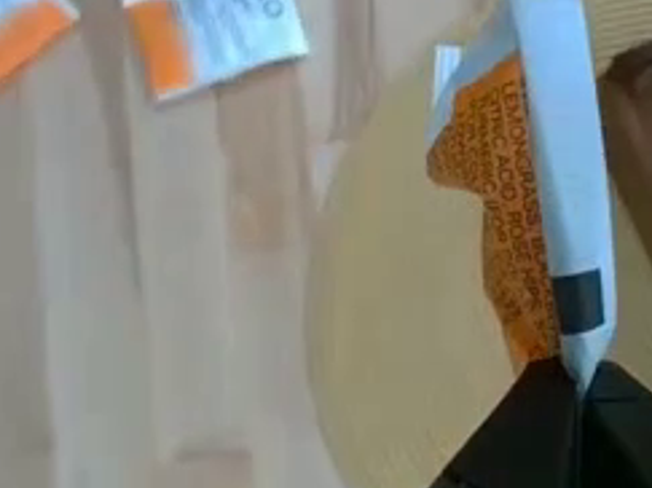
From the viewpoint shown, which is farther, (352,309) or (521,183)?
(352,309)

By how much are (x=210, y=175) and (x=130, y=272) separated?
0.060 metres

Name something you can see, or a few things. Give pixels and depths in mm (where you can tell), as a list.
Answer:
- orange-white sachet [532, 186]
- round mat [355, 344]: 418 mm

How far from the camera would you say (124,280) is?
17.53 inches

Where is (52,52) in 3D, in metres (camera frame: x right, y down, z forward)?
(-0.135, -0.097, 0.482)

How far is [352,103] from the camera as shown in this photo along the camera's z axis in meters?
0.449

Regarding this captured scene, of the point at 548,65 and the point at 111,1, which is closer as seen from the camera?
the point at 548,65

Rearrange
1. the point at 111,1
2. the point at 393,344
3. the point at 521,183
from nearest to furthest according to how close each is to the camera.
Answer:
the point at 521,183
the point at 393,344
the point at 111,1

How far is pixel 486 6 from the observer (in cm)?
45.1

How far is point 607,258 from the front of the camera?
0.094 m

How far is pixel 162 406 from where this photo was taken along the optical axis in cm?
42.7

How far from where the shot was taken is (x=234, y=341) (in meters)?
0.429

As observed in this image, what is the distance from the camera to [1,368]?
44.4 cm

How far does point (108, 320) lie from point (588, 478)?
0.375 m

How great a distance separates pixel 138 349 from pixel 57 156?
107mm

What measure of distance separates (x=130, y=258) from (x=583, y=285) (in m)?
0.373

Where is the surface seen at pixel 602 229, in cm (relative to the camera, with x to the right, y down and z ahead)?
(3.1, -0.2, 9.3)

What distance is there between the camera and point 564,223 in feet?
0.308
